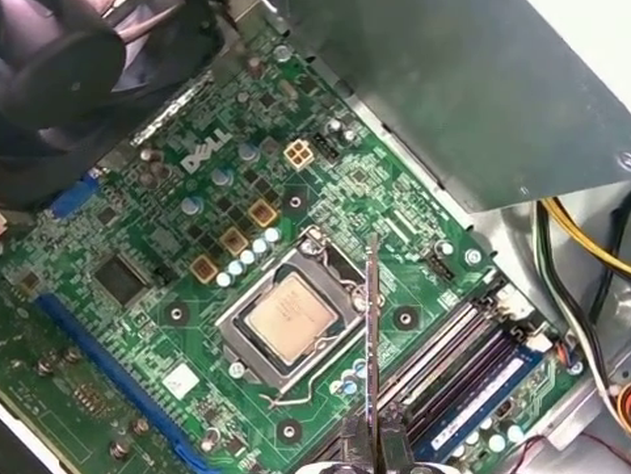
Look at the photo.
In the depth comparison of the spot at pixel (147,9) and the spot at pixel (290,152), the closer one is the spot at pixel (147,9).
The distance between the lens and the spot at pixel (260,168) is two hundred forty-four millimetres.
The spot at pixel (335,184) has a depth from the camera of two hundred forty-five millimetres.
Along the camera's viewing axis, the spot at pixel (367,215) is two hundred forty-four millimetres out.
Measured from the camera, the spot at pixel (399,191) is two hundred forty-five millimetres away.
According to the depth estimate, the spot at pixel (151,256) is two hundred forty-three millimetres from the camera.
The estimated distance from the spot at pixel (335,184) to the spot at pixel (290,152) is twenty-six millimetres.
